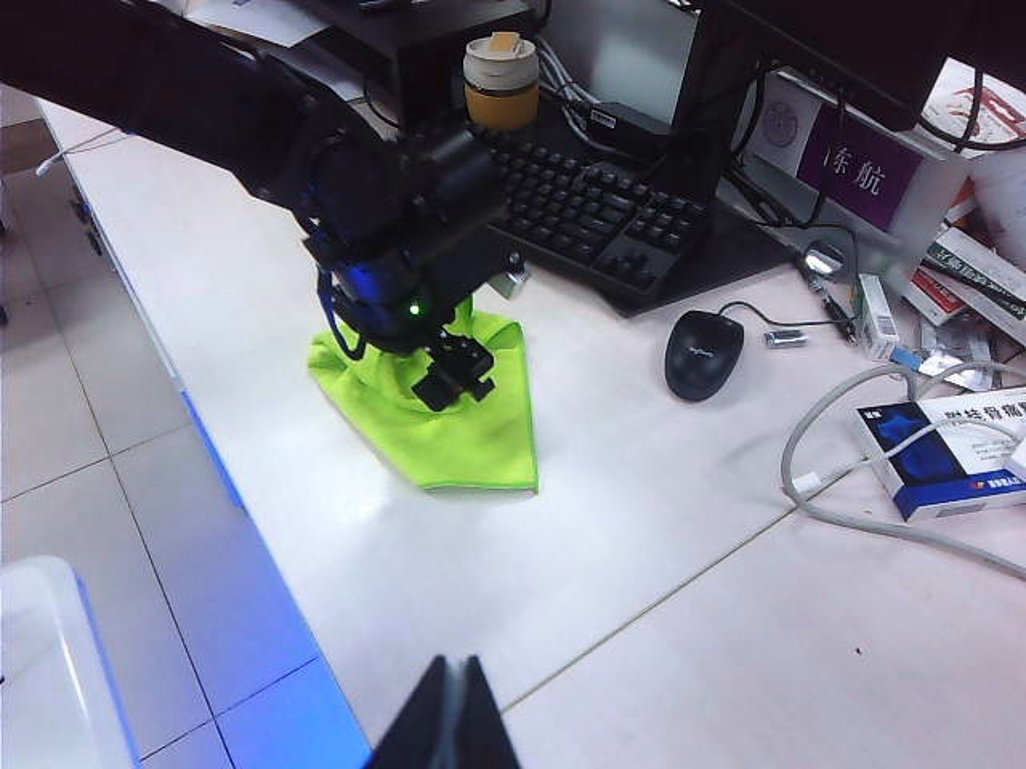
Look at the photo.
Turning the photo upside down by spinning it 180 degrees, on which side would the black mouse appear, right or left?
Left.
If you cut the picture in two and binned the half without the black mouse, which half, right or left, did you bin?
Left.
